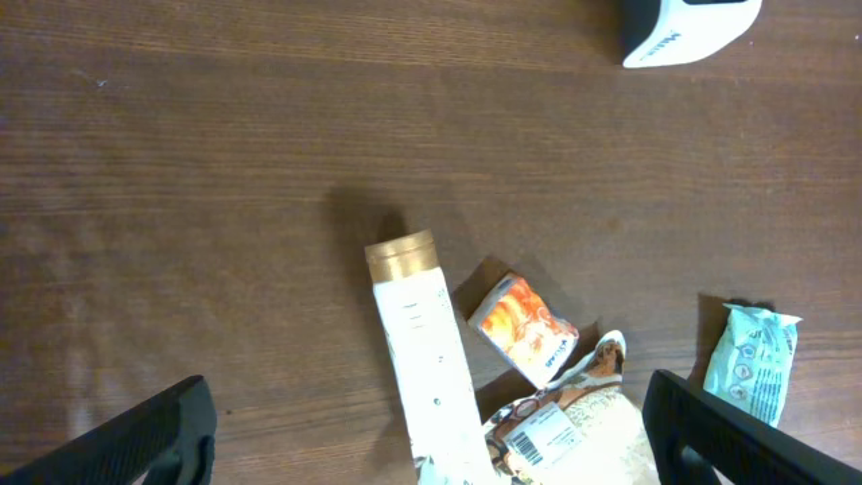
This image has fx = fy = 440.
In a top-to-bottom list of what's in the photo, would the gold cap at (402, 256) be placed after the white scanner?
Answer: yes
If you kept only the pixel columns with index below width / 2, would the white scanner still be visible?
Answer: no
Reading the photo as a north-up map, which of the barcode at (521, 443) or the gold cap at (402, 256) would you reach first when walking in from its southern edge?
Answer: the barcode
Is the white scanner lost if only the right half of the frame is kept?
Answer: no
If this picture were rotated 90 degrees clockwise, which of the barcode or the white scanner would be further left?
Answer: the barcode
